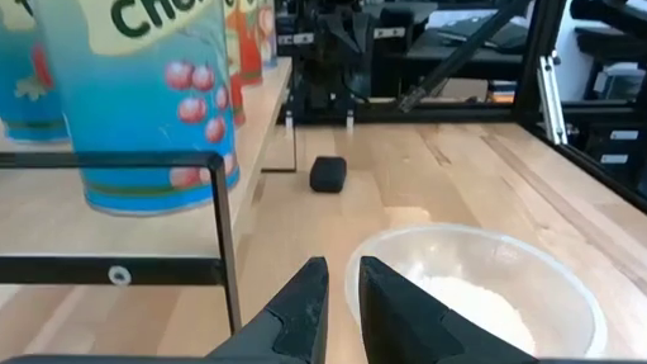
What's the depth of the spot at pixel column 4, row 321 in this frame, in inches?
12
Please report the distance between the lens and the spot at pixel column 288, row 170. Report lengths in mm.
564
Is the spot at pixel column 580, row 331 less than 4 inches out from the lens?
no
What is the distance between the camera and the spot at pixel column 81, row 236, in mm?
139
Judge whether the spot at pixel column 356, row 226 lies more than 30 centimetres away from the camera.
yes
